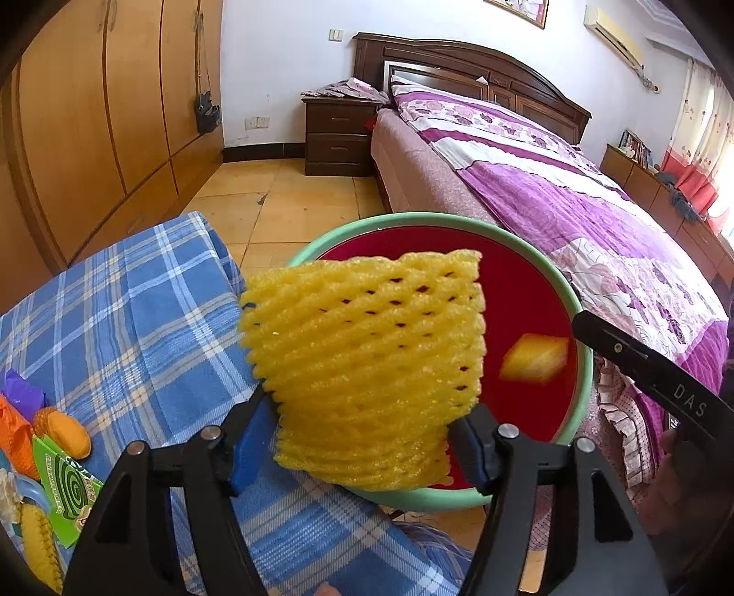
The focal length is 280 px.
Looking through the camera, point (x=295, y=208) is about 137 centimeters away.
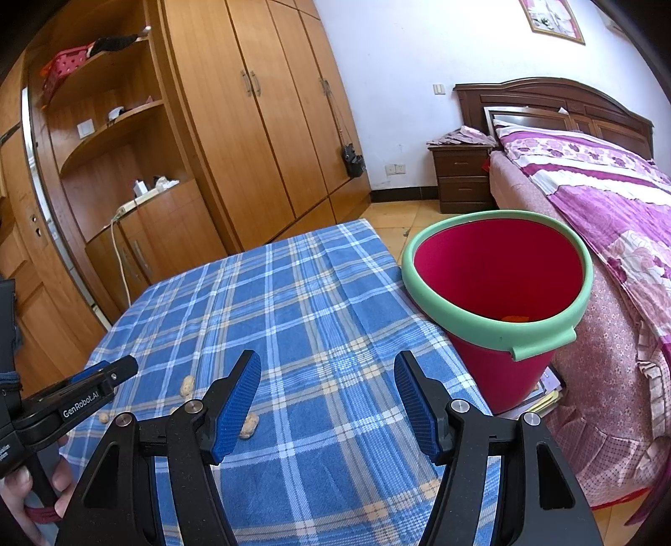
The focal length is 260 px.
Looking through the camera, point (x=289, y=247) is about 50 centimeters away.
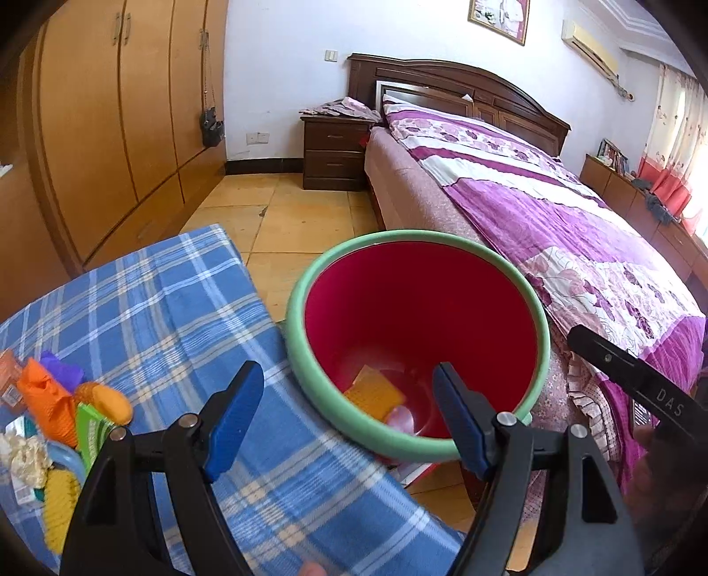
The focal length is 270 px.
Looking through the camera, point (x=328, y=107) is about 149 centimeters away.
